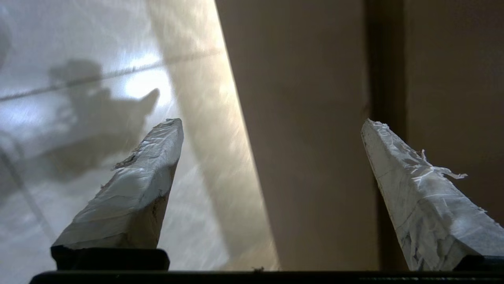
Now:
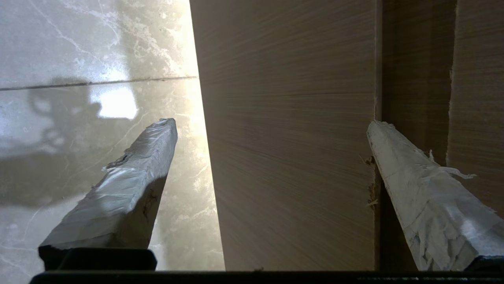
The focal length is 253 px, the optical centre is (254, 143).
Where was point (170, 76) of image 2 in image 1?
[197, 54]
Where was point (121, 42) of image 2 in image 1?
[152, 29]
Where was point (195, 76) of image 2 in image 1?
[221, 51]
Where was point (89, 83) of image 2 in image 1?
[131, 71]
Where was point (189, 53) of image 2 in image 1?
[211, 29]
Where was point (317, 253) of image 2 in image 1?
[334, 182]
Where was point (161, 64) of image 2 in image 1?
[188, 44]
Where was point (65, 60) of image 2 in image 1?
[111, 53]
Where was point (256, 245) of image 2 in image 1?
[289, 185]
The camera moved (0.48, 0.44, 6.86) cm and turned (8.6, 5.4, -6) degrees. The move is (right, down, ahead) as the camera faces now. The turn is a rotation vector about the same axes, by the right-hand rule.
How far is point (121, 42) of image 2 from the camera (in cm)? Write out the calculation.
In image 1: (152, 29)
Lens distortion: small
Without the rotation = (152, 29) rotated by (-8.6, -5.4, 6) degrees = (141, 58)
Shift in x = 141 - 121 = 20 px
Pixels from centre = 141 - 254 = -113 px
Depth = (focal length * move right - pixels from centre * move ahead) / shift = (253 * 0.48 - (-113) * 6.86) / 20 = (121.44 - (-775.18)) / 20 = 896.62 / 20 = 44.8 cm
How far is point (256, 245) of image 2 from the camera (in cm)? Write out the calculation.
In image 1: (289, 185)
Lens distortion: small
Without the rotation = (289, 185) rotated by (-8.6, -5.4, 6) degrees = (259, 227)
Shift in y = 227 - 245 = -18 px
Pixels from centre = 227 - 143 = 84 px
Depth = (focal length * move down - pixels from centre * move ahead) / shift = (253 * 0.44 - 84 * 6.86) / (-18) = (111.32 - 576.24) / (-18) = -464.92 / (-18) = 25.8 cm
